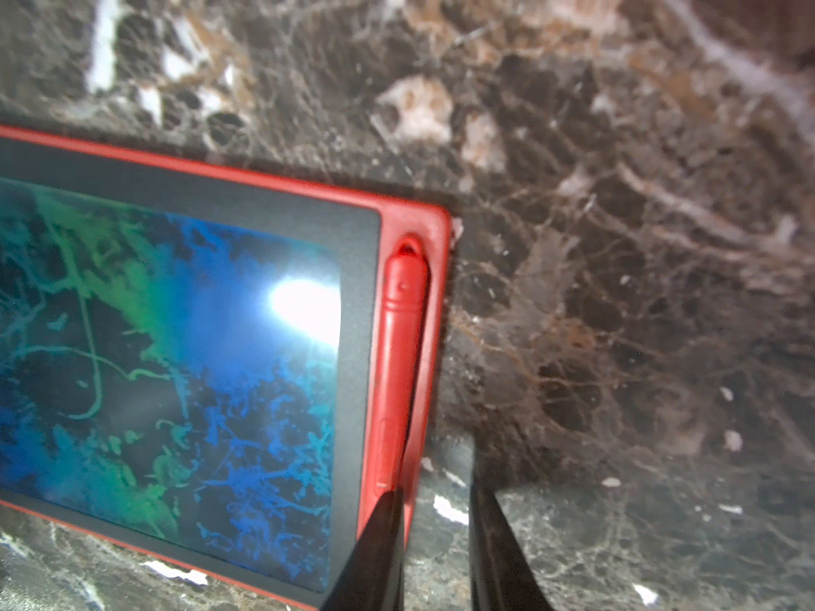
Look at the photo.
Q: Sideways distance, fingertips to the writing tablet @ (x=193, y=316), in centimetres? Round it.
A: Looks like 7 cm to the left.
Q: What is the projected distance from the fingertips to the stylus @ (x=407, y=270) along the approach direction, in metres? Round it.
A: Roughly 0.01 m.
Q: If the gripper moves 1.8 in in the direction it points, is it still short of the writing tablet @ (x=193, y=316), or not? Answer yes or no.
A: no
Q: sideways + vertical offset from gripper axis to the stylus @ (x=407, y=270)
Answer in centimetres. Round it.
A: Move 1 cm to the left and 6 cm up.
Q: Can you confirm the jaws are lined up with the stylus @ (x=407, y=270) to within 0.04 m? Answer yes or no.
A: no
